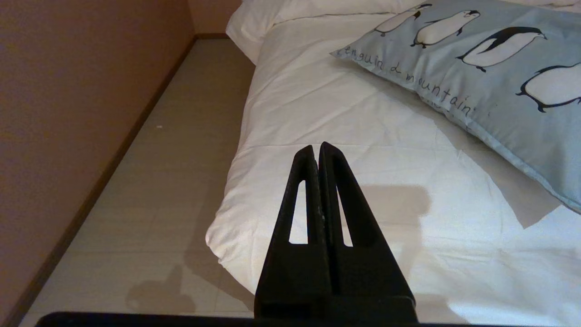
The range from the camera to the spot at (560, 67) is 0.42 m.
The picture puts the spot at (533, 245) at a depth of 0.41 m.
The distance from the camera to the spot at (147, 254) is 1.02 m.
The spot at (215, 286) has a depth from the camera of 0.94 m.
